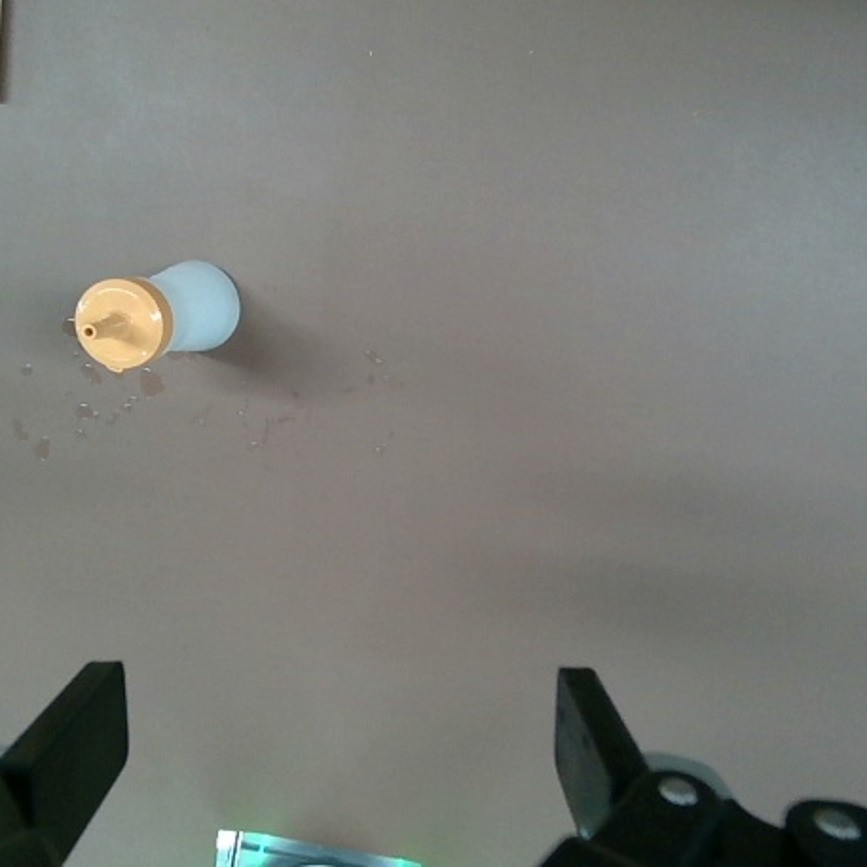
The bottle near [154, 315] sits thirty-two centimetres from the gripper's fingertips.
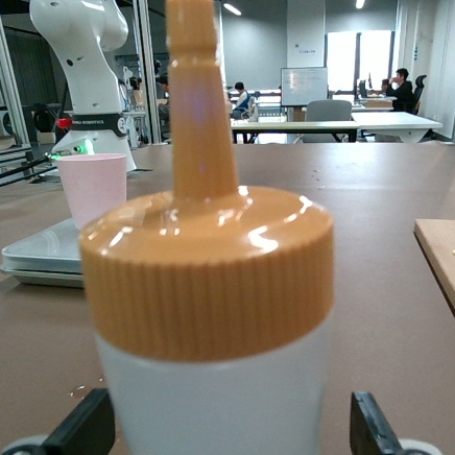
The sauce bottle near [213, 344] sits nine centimetres from the gripper's fingertips.
